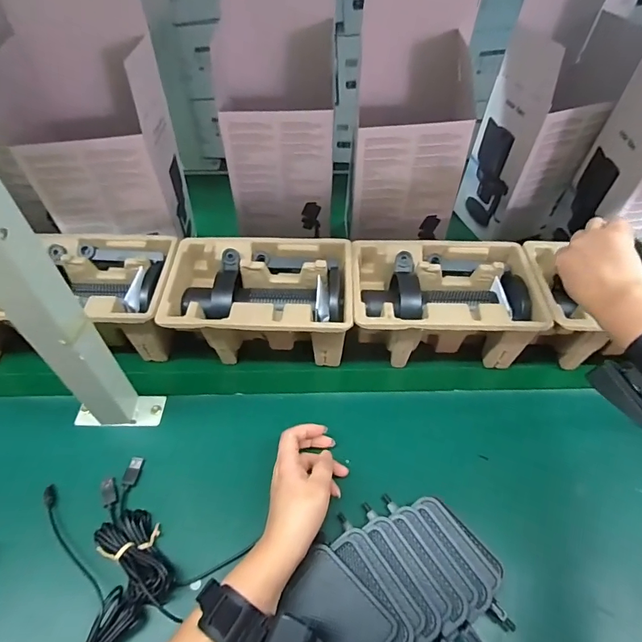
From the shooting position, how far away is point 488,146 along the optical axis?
65.5 cm

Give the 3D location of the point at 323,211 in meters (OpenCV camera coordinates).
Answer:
(0.004, -0.172, 0.659)

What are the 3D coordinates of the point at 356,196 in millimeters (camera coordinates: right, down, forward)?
(49, -173, 588)

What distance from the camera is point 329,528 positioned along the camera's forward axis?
43.3cm

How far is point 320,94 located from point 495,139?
275 mm

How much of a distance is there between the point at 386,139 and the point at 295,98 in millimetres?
207

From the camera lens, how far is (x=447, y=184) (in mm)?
581

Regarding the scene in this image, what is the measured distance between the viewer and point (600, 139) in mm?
583

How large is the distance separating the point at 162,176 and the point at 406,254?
334 mm

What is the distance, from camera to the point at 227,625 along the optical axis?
1.091 feet

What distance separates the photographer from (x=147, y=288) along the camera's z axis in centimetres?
50.7

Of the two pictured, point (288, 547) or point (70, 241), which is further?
point (70, 241)

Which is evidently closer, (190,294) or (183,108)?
(190,294)

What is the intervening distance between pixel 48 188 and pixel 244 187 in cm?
24.3

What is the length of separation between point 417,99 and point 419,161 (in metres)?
0.105

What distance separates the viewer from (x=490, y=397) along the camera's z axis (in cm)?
51.8

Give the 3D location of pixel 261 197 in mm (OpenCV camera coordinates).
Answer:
(-88, -183, 628)

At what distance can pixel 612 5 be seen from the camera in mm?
650

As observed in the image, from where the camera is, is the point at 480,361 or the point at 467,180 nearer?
the point at 480,361

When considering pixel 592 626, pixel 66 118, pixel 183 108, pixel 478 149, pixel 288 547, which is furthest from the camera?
pixel 183 108

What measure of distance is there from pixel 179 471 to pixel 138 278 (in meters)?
0.234

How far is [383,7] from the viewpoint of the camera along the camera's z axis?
51.1cm

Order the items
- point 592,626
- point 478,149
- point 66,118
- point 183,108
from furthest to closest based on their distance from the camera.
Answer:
point 183,108 → point 478,149 → point 66,118 → point 592,626
